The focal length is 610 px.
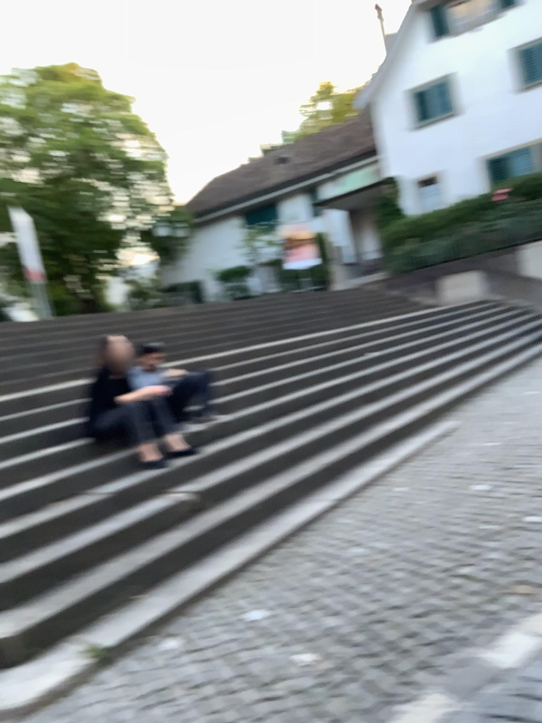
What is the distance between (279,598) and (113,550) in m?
1.09

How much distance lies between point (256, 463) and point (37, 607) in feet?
7.44

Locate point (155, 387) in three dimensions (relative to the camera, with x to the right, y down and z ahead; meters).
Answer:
(-0.92, 0.27, 4.89)

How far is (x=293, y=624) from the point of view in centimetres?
286

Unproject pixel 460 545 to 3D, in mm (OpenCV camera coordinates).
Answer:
(1066, 1071, 3402)

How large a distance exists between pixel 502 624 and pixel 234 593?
1388 millimetres

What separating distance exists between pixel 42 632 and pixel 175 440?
220cm

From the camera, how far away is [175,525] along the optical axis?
4012mm

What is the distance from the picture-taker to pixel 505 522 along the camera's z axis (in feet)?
11.8

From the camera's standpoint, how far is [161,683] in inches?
101

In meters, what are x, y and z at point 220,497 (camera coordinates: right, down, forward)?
(-0.37, 1.06, 4.50)

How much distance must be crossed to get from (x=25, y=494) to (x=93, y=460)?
0.66m

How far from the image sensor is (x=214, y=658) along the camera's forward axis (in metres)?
2.69

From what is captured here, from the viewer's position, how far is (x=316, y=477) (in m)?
4.91

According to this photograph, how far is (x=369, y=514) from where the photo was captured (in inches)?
165

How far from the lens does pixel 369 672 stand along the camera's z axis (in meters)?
2.38

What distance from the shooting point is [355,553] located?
11.6 ft
